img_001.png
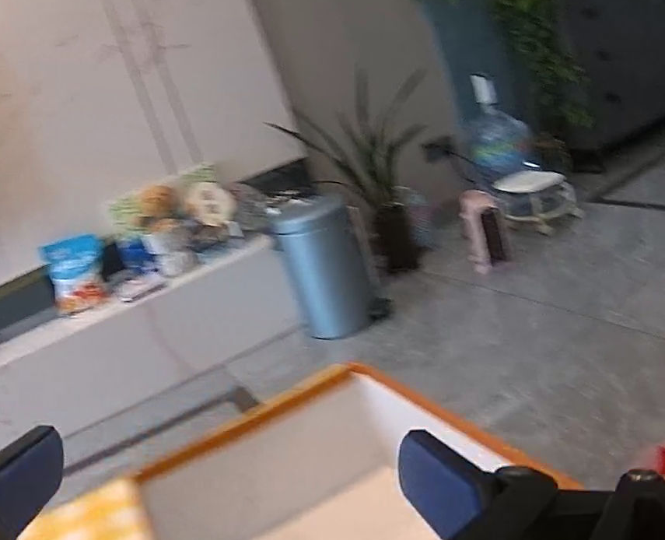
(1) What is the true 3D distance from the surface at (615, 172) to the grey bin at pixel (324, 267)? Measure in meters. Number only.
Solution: 1.5
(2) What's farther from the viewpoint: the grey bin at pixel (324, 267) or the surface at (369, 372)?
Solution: grey bin at pixel (324, 267)
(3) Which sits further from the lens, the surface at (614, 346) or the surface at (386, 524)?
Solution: surface at (614, 346)
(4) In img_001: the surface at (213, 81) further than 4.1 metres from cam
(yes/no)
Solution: No
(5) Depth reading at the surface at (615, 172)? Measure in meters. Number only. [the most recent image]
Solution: 2.3
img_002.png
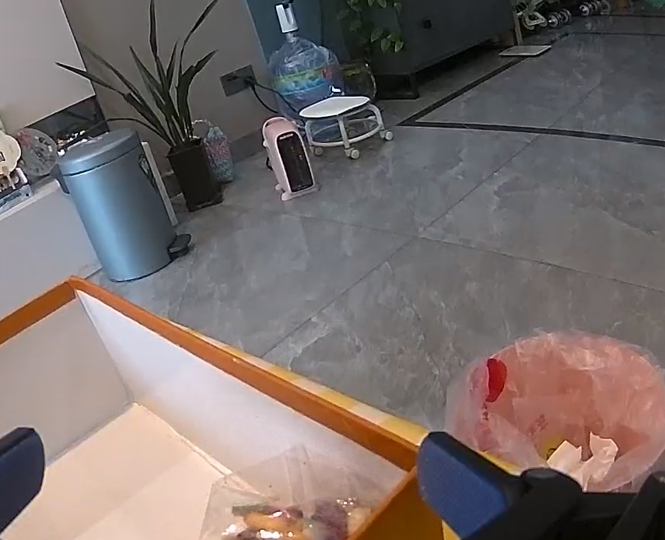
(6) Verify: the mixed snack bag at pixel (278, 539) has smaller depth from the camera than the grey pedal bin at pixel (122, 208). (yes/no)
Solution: Yes
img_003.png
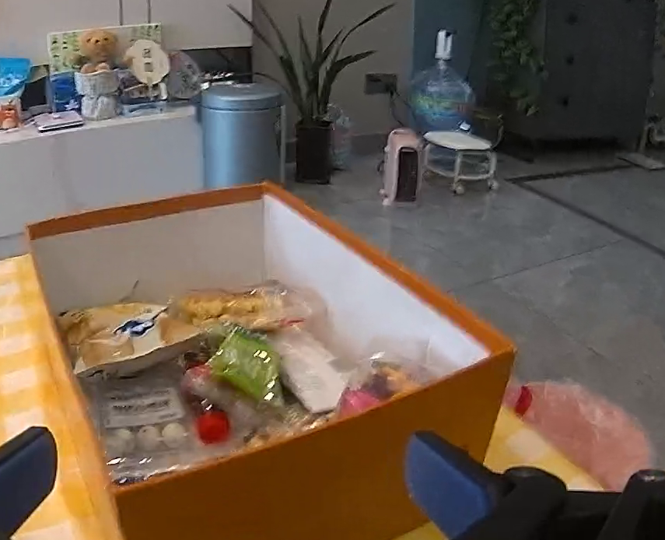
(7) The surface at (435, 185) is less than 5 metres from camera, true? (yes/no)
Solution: Yes
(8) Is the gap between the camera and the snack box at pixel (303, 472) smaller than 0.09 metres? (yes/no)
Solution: No
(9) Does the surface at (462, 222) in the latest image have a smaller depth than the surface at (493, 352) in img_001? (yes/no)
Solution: No
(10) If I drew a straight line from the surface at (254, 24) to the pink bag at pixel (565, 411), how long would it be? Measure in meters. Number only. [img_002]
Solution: 2.0
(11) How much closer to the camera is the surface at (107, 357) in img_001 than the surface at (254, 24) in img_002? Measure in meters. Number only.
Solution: 0.6
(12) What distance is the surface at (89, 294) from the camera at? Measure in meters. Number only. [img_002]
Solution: 0.3
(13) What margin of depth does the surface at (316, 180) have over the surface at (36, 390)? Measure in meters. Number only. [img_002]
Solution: 1.5
